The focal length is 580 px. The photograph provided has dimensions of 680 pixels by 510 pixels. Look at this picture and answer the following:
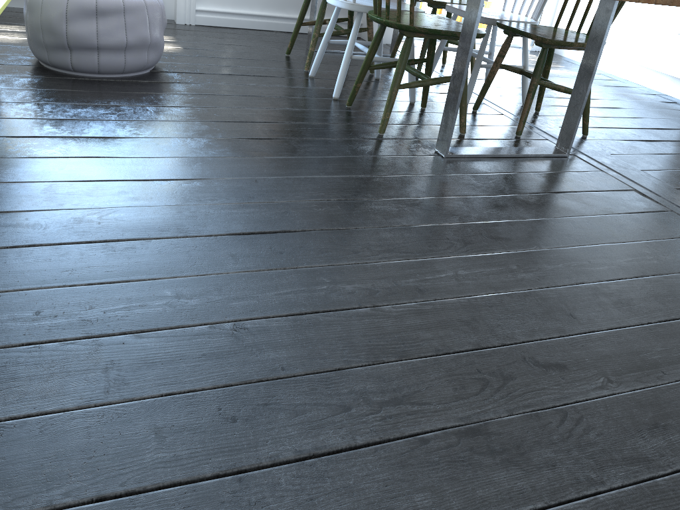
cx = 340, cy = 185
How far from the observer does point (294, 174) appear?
1.91 m

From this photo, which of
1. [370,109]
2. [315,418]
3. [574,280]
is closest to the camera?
[315,418]

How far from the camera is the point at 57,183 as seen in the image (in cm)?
162

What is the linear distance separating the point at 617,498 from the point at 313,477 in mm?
486

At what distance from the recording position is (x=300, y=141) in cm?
220

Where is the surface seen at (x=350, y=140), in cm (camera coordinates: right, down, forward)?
(4, -18, 229)

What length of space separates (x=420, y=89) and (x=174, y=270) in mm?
2168

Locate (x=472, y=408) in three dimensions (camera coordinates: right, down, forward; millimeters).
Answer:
(241, 406, 1063)

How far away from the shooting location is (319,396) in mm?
1038

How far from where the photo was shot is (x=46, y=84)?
2385mm

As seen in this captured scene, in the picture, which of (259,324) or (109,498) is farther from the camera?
(259,324)

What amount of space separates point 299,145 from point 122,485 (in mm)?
1462

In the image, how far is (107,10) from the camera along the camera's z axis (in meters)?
2.46

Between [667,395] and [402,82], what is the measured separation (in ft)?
7.74

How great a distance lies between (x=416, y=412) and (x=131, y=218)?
0.87 m

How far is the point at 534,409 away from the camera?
1.08 m

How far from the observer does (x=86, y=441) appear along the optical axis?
0.89m

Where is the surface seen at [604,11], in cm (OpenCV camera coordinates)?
(103, -67, 227)

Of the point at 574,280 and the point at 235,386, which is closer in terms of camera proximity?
the point at 235,386

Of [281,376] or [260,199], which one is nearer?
[281,376]

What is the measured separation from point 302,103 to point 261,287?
1.45 meters

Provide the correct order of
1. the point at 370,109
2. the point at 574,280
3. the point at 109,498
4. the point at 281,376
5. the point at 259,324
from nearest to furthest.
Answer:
the point at 109,498
the point at 281,376
the point at 259,324
the point at 574,280
the point at 370,109

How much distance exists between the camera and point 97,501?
0.81 meters
